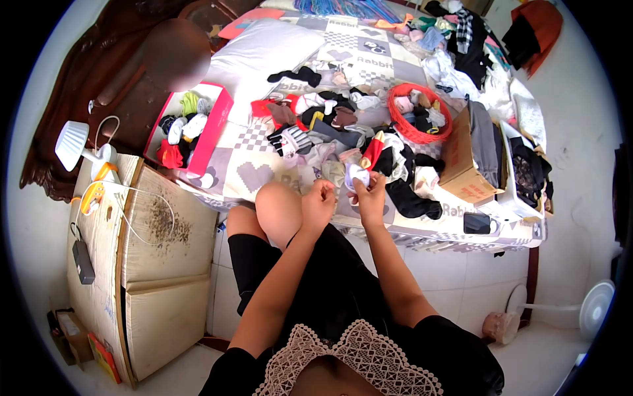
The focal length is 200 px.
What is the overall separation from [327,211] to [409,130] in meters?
0.437

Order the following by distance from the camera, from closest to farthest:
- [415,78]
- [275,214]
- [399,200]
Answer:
[275,214] → [399,200] → [415,78]

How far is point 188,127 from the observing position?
1.639 feet

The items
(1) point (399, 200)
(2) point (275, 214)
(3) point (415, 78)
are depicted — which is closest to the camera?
(2) point (275, 214)

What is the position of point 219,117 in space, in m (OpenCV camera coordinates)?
(-0.324, -0.256, 0.580)

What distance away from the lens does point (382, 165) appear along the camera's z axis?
600 millimetres

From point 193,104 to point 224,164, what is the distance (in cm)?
26.0

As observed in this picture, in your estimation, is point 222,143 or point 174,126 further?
point 222,143

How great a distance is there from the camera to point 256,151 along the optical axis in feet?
2.106

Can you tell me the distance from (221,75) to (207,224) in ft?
2.158

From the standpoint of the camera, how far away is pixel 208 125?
1.746 ft

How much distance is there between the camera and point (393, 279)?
0.366 metres

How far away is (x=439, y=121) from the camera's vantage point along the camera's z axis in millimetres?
646

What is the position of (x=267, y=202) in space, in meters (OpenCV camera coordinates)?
(-0.122, 0.016, 0.484)

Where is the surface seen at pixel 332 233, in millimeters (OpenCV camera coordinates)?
(40, 104, 551)

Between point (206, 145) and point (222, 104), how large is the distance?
0.146 meters

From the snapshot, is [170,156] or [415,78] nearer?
[170,156]

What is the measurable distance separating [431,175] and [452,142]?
0.156m

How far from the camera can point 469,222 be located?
33.61 inches

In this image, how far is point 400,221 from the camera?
618mm

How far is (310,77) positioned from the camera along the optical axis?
734 mm

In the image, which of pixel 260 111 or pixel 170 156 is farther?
pixel 260 111

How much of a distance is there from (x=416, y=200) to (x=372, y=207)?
0.288m
